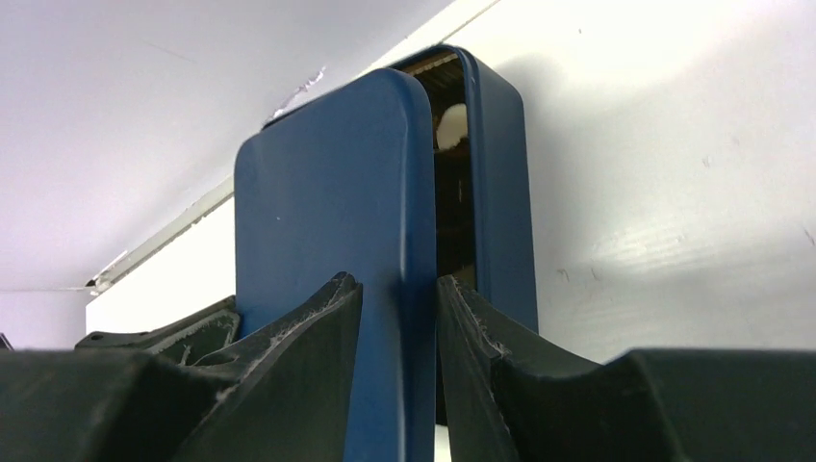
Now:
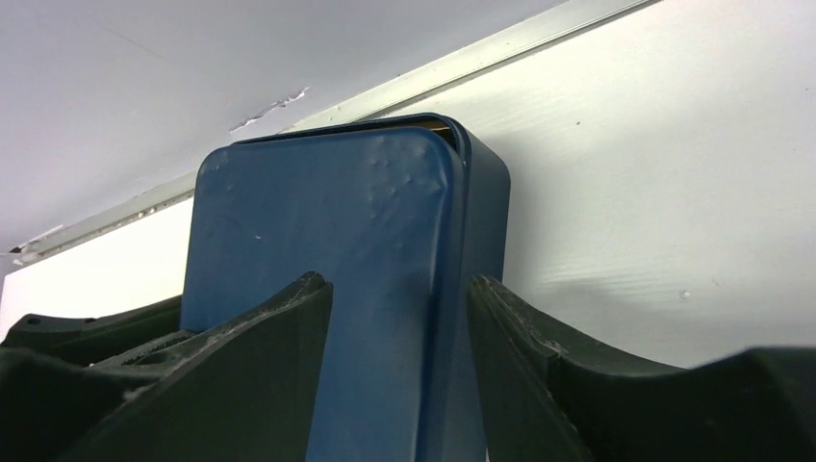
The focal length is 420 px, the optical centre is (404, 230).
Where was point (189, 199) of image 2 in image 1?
[230, 199]
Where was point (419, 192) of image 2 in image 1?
moved
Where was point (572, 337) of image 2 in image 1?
on the gripper
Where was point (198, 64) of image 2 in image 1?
[226, 60]
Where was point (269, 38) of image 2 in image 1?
[285, 22]
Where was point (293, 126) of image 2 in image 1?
hidden
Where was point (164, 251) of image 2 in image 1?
[219, 250]
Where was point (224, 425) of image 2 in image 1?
on the gripper
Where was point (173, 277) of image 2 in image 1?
[231, 270]
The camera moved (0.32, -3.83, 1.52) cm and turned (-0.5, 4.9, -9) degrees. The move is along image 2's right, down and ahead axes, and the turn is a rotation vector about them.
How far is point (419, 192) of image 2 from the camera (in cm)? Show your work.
In image 1: it moved, so can't triangulate
Estimated depth ≈ 17.8 cm
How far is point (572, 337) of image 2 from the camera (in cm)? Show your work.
In image 1: it moves with the camera, so can't triangulate
Estimated depth ≈ 8.7 cm
